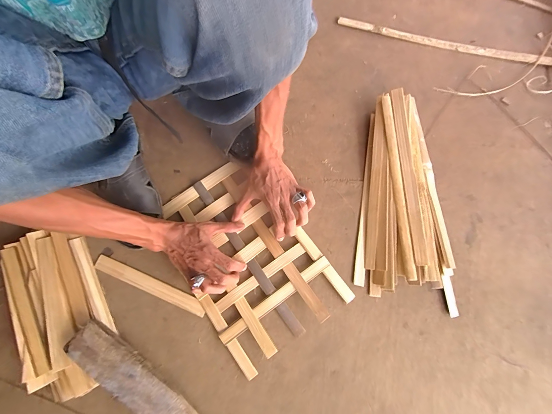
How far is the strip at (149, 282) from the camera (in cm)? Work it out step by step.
Endpoints: (96, 260), (204, 310)
Real span ≈ 21.9 cm
Span in the image = √((204 - 96)² + (310 - 260)²) = 119 px
Focal length ≈ 260 px
Depth = focal length · real span / span in the image = 260 · 21.9 / 119 = 47.8 cm
